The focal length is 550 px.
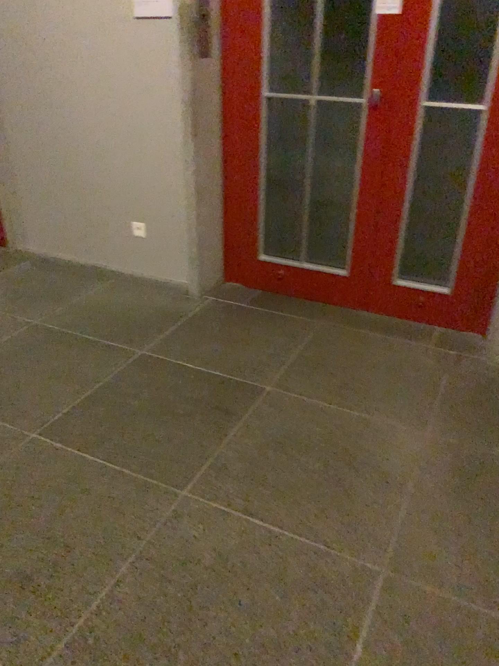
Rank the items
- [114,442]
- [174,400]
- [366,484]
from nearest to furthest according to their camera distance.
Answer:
[366,484] < [114,442] < [174,400]

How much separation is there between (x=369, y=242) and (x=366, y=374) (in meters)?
0.78

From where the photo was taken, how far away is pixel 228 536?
5.56 feet

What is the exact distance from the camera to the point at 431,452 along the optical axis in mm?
2033

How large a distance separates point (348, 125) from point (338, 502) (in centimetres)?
178

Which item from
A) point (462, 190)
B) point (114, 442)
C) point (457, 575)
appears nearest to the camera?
point (457, 575)

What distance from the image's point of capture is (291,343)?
2.74 meters

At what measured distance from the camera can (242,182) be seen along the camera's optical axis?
307cm

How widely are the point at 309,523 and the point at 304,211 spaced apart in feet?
5.82

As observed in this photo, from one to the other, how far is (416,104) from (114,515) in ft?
7.00

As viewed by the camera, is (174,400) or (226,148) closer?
(174,400)

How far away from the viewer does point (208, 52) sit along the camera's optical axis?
270 centimetres

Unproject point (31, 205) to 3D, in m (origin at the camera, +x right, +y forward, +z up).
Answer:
(-1.38, 3.51, 0.76)

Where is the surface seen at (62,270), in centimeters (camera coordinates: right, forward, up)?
(-119, 352, 35)

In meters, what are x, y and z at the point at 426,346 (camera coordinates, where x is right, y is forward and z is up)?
(0.88, 2.73, -0.10)

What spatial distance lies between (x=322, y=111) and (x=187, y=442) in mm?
1721

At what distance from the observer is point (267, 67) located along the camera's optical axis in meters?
2.74

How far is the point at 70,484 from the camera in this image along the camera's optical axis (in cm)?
188

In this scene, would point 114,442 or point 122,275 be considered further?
point 122,275

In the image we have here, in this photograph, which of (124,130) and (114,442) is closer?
(114,442)

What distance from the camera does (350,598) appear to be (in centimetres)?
151

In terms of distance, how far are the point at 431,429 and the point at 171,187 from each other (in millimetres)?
1814

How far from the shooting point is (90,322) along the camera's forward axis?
2.92m
